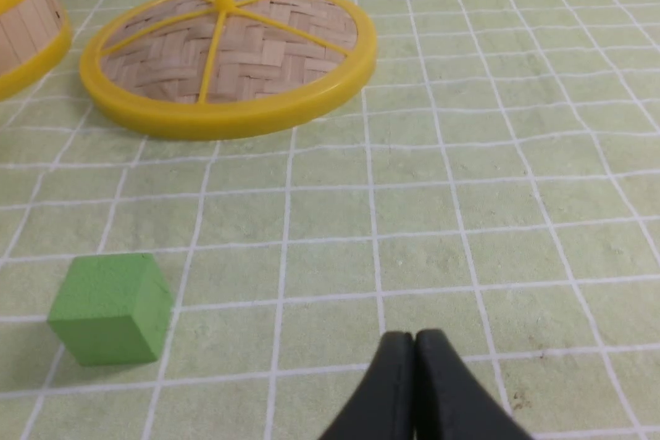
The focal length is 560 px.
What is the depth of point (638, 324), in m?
0.259
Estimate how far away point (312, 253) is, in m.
0.295
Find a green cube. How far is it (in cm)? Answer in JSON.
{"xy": [109, 315], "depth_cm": 22.5}
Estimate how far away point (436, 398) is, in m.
0.087
